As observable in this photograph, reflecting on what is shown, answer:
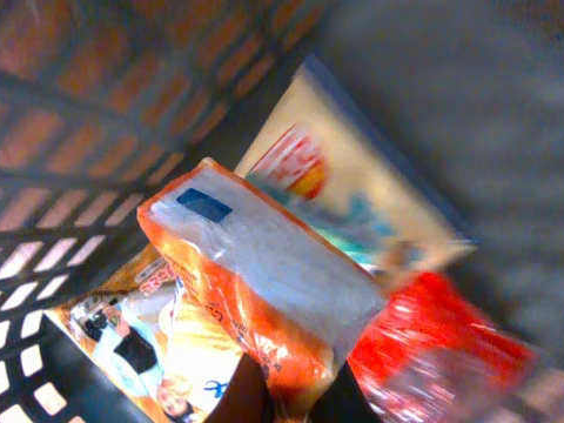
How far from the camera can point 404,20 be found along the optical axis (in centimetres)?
21.2

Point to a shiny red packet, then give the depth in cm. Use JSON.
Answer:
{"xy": [436, 351], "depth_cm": 18.0}

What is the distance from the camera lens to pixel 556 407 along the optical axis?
0.186 m

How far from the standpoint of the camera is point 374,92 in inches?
8.64

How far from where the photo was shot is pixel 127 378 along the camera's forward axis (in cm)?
22.1

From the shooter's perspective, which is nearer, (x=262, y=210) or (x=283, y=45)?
(x=262, y=210)

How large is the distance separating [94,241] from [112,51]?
0.446ft

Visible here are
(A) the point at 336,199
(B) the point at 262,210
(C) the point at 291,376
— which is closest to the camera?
(C) the point at 291,376

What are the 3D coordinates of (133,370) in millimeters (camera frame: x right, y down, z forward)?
(-84, 90, 218)

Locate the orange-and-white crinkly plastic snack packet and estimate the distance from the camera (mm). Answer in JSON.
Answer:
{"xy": [261, 282], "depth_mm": 78}

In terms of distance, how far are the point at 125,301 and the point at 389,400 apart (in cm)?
15.1

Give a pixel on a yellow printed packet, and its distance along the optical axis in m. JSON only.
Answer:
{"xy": [391, 201], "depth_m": 0.205}

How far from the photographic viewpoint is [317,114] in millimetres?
197

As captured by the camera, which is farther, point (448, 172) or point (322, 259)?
point (448, 172)

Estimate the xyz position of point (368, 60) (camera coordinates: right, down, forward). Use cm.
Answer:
(5.0, -8.7, 21.8)

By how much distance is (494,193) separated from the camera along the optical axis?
214 millimetres

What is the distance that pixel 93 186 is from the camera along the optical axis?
18.4 centimetres

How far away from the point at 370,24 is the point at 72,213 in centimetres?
18.9

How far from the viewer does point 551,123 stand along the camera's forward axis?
204mm

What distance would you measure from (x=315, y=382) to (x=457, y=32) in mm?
214
